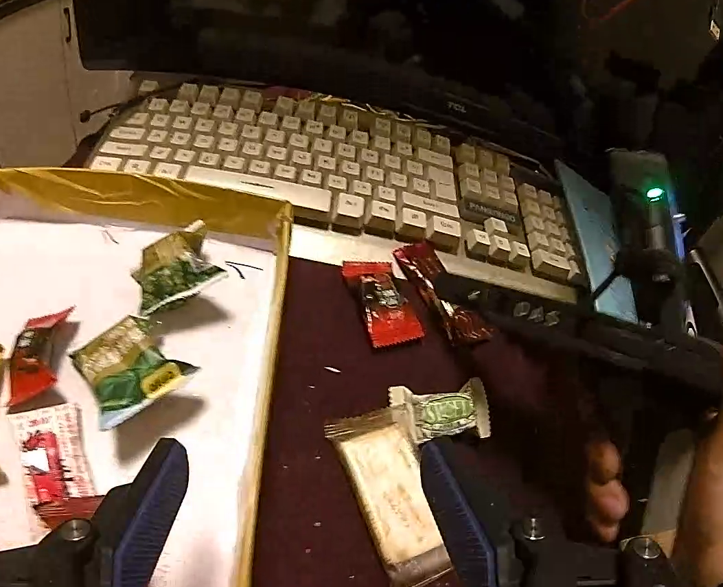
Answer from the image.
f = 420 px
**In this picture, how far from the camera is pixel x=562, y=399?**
roughly 26.6 centimetres

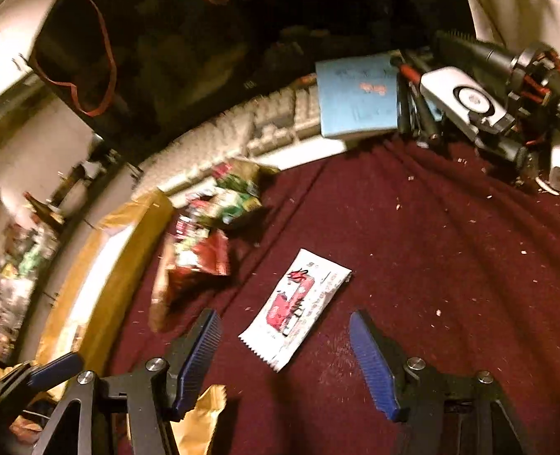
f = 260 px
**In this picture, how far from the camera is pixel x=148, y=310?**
roughly 23.0 centimetres

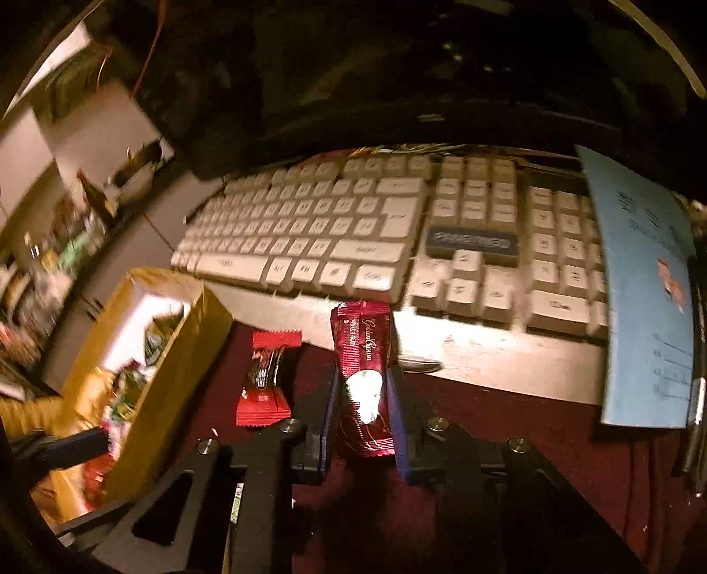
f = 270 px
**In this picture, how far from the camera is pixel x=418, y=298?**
roughly 13.8 centimetres

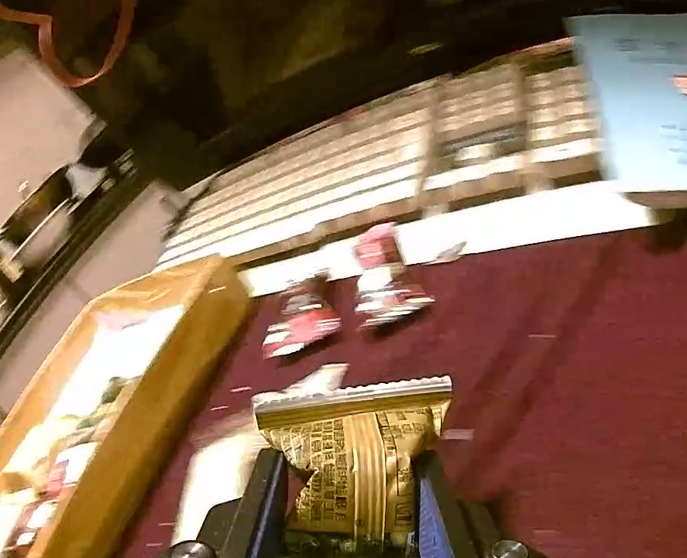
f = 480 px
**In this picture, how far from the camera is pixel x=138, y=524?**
roughly 21.4 centimetres

